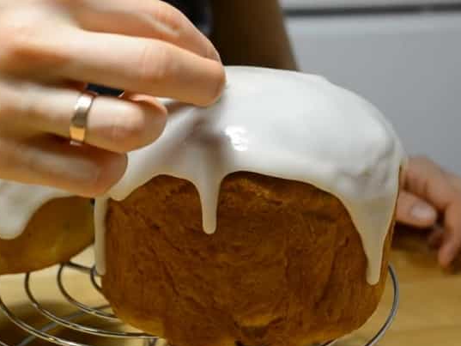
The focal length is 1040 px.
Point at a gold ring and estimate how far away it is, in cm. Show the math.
Position in the image: (81, 118)
Edges: (75, 142), (87, 92)
Size in pixels = sqrt((87 - 75)^2 + (142 - 92)^2) = 51 px
True size: about 2.0 cm
Distance from the camera = focal length * true size / size in pixels = 1040 * 2.0 / 51 = 40.8 cm
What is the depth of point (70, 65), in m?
0.400
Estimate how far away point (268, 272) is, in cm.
47.3
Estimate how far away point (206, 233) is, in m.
0.463
